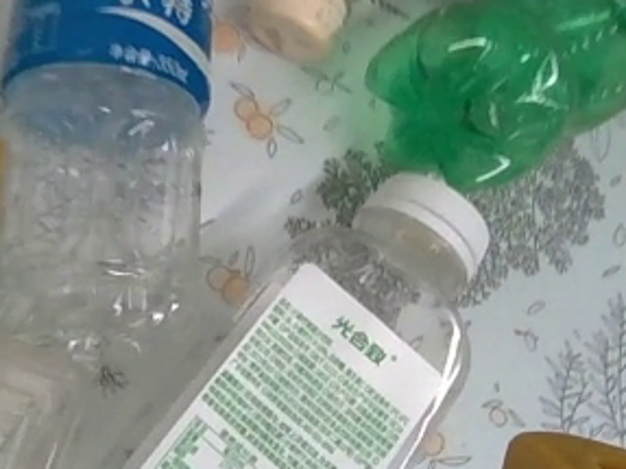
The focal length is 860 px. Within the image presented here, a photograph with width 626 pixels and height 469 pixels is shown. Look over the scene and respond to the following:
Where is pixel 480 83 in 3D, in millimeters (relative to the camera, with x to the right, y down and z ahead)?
(50, -46, 270)

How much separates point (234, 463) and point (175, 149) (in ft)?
0.28

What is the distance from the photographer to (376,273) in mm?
264

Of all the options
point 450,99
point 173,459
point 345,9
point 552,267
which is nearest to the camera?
point 173,459

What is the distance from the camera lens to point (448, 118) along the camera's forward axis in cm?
27.7

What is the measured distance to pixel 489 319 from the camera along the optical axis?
0.32m

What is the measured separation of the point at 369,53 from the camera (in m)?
0.34

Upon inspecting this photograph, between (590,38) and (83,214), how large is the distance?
173mm

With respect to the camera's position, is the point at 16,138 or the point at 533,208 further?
the point at 533,208

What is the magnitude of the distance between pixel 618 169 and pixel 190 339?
0.607ft

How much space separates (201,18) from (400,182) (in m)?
0.08

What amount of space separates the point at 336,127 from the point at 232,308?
0.263ft

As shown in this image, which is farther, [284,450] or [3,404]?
[284,450]

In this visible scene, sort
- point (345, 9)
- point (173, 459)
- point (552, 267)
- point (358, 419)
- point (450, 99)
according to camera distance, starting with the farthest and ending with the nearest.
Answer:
1. point (552, 267)
2. point (345, 9)
3. point (450, 99)
4. point (358, 419)
5. point (173, 459)

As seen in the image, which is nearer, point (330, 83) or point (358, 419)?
point (358, 419)

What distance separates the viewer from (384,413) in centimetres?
25.1

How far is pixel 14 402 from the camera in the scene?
0.661 feet

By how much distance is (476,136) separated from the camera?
275 millimetres

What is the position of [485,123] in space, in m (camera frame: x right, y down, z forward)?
(0.051, -0.034, 0.271)

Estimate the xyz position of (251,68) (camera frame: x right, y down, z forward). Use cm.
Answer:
(-2.2, -6.1, 31.5)

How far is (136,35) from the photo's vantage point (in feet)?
0.76

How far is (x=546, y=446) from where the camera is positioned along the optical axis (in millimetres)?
93
